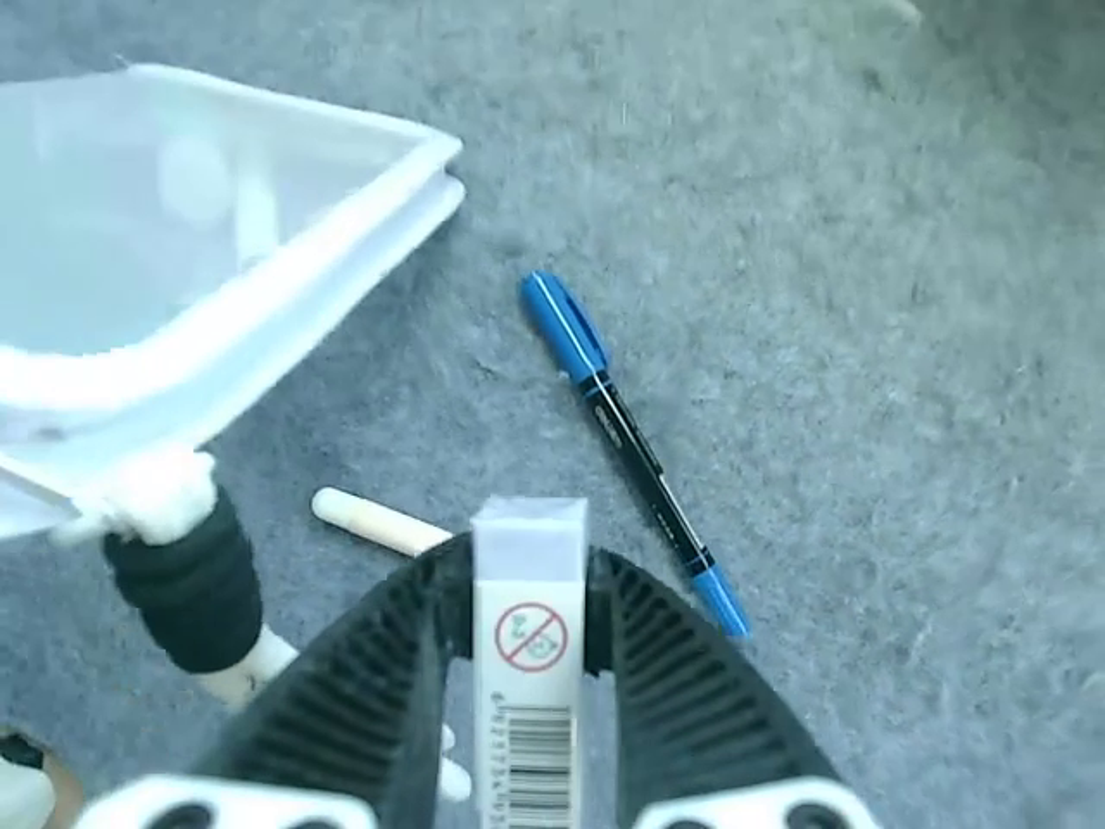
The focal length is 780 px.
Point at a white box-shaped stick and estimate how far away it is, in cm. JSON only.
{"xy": [530, 648], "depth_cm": 11.6}
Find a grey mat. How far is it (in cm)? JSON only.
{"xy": [864, 259], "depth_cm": 26.9}
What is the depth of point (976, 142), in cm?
26.9
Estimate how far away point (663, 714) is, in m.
0.090
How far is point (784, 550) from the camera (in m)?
0.263
